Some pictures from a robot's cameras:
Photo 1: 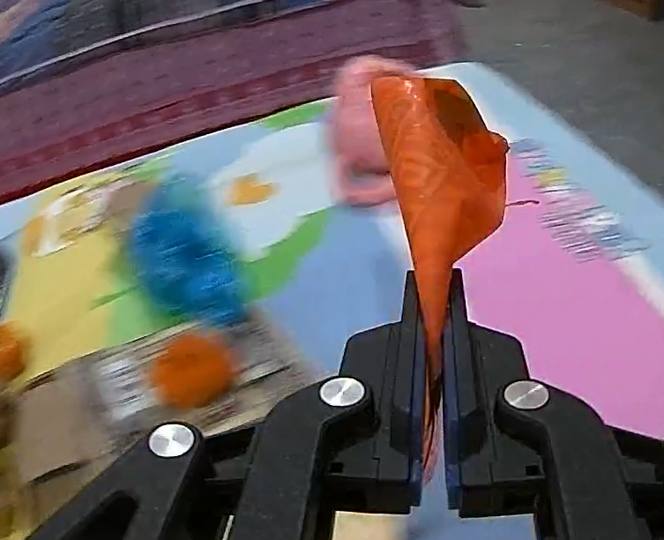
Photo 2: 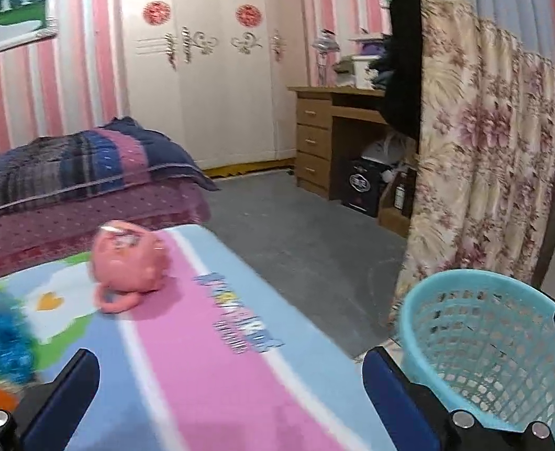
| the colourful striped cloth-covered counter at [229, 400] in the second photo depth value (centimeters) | 21.5 |
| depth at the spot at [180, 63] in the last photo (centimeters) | 215.4 |
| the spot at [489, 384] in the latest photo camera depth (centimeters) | 35.8 |
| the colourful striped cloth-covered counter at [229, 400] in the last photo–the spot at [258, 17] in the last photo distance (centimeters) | 284.2 |
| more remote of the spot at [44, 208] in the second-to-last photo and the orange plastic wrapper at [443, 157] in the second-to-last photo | spot at [44, 208] in the second-to-last photo |
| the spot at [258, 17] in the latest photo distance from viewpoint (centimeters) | 233.2 |
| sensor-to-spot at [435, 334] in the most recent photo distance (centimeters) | 37.0 |
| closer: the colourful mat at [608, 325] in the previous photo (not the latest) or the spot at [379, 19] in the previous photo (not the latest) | colourful mat at [608, 325] in the previous photo (not the latest) |
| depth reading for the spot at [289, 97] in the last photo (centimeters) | 272.2 |
